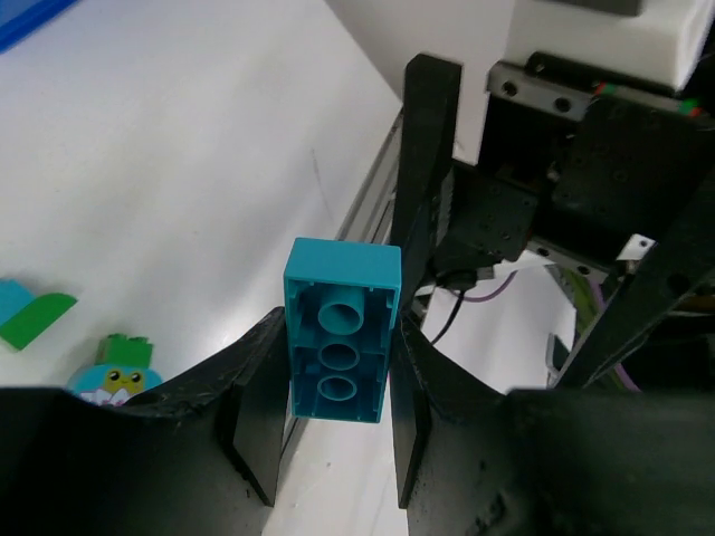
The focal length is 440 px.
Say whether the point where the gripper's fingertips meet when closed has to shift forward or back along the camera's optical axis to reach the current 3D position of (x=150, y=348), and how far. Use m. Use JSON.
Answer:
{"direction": "forward", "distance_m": 0.190}

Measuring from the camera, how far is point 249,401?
0.086m

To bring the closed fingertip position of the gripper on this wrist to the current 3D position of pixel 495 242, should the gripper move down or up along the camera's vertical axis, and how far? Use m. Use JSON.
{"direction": "up", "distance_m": 0.031}

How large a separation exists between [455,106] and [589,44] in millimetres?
48

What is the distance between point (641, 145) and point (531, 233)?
72 millimetres

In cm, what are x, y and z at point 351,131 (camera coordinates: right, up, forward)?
(-0.8, 19.2, 59.9)

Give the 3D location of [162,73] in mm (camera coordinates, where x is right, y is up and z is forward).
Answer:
(-188, 192, 420)

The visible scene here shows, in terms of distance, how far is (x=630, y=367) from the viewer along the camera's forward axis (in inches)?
150.64

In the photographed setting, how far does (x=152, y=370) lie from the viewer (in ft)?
1.206

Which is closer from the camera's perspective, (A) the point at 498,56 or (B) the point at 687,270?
(B) the point at 687,270

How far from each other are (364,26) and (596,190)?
2.003 ft

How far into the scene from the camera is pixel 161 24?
1.406 feet

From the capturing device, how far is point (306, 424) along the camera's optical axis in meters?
0.463

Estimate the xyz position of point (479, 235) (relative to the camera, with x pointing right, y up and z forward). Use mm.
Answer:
(62, 19, 222)

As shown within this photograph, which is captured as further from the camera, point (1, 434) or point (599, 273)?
point (599, 273)

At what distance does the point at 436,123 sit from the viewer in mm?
169

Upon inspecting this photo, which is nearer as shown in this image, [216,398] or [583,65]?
[216,398]

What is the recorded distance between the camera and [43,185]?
33.5 centimetres

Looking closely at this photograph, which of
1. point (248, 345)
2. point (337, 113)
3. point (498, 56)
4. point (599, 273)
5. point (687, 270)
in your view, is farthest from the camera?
point (498, 56)

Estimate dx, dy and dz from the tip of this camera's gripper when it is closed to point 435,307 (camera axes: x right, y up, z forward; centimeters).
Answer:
(12.4, -3.8, 51.8)

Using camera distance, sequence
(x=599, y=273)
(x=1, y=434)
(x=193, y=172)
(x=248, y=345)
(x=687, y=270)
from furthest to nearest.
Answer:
(x=193, y=172)
(x=599, y=273)
(x=687, y=270)
(x=248, y=345)
(x=1, y=434)

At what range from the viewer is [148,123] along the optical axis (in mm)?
402

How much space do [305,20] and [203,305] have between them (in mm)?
404

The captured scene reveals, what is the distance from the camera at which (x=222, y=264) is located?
43.0cm

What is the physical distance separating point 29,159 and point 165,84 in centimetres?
14.6

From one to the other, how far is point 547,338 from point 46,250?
879 mm

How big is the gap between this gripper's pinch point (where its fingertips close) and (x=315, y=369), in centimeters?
1.8
